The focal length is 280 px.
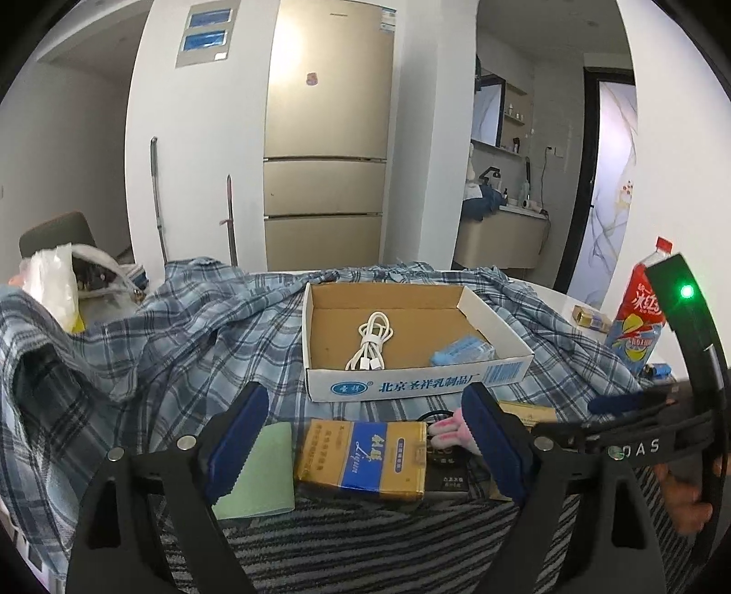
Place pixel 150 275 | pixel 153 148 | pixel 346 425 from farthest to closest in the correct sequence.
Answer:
pixel 150 275 > pixel 153 148 > pixel 346 425

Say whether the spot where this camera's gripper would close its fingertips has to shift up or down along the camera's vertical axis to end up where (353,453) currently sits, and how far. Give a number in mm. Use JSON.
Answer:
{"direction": "down", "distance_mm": 63}

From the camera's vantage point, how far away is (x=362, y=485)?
150 mm

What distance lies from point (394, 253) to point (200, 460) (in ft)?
5.742

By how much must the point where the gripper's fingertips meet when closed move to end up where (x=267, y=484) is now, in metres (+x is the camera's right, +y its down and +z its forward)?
(-0.058, 0.069, 0.004)

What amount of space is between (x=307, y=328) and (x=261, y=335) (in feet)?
0.251

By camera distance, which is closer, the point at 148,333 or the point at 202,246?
the point at 148,333

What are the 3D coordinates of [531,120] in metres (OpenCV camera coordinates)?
(1.373, -1.560, 1.636)

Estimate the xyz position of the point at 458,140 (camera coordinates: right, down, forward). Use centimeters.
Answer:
(47.8, -86.7, 121.3)

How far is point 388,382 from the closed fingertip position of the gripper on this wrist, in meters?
0.115

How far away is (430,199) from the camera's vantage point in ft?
4.394

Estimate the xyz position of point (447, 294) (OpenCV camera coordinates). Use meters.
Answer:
(0.127, -0.021, 0.421)

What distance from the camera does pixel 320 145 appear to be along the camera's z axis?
99.6cm

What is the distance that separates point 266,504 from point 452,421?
0.461ft

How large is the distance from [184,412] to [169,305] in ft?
0.587

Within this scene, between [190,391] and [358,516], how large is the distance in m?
0.199

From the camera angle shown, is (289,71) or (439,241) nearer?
(289,71)

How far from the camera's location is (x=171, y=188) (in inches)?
48.72

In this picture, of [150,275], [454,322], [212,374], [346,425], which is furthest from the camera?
[150,275]

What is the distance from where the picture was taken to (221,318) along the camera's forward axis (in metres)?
0.312

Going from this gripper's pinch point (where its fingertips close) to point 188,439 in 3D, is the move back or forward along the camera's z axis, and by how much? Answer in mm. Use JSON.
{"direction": "back", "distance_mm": 66}

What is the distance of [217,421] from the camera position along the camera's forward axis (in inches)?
3.00

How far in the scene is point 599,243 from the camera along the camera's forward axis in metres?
1.418

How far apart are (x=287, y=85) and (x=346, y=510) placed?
1.251 metres

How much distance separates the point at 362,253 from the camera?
128.7 centimetres

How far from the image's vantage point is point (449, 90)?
1058mm

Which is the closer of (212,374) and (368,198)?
(212,374)
